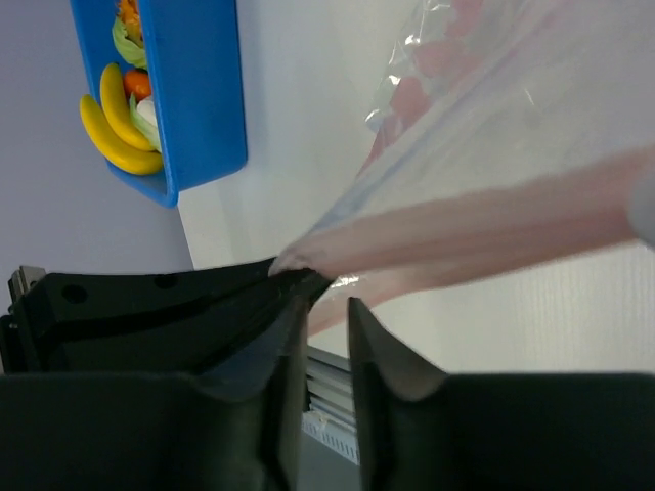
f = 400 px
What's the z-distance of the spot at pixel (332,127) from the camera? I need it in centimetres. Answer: Maybe 42.4 cm.
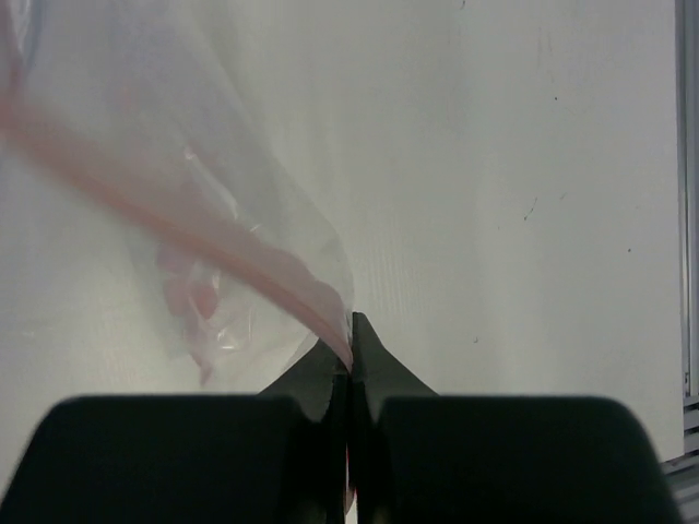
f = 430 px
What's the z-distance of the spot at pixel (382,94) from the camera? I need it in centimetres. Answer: Maybe 34.7 cm.
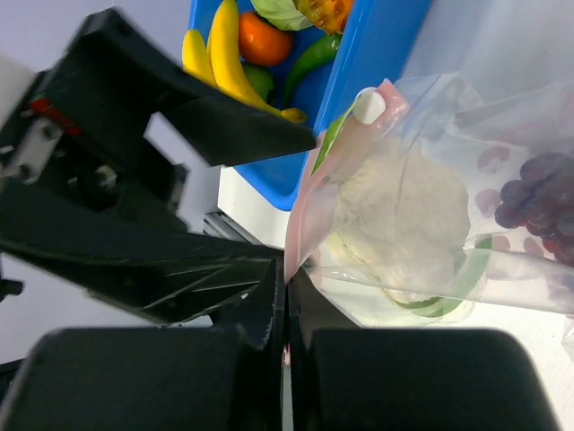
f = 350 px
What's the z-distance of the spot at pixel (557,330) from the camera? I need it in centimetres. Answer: Maybe 30.5 cm.
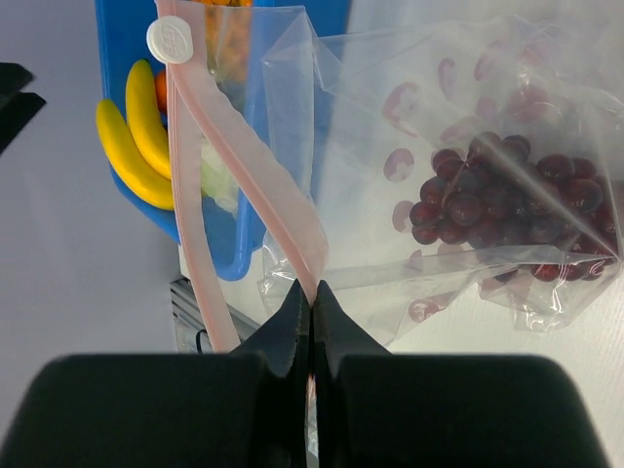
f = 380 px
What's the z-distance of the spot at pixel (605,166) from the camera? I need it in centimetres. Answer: Maybe 24.9 cm.
